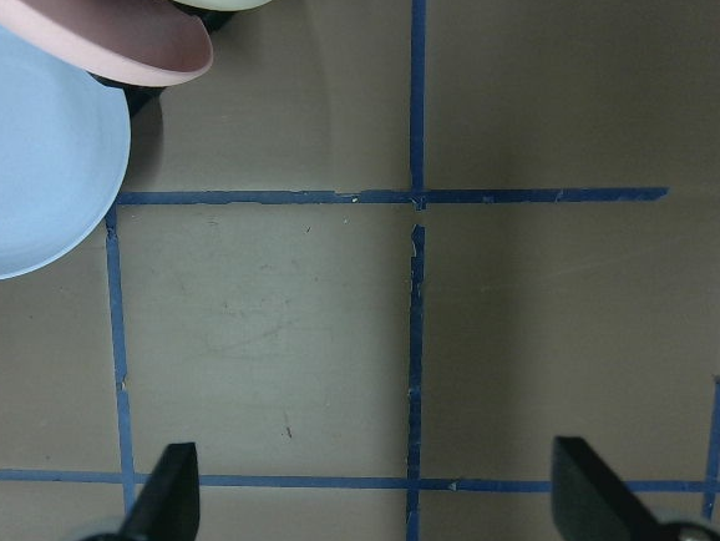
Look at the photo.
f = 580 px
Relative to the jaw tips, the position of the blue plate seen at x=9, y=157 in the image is higher.
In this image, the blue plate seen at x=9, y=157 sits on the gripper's left.
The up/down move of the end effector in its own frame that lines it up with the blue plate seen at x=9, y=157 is 0.092 m up.
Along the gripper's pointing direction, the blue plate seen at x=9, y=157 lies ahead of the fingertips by 0.277 m.
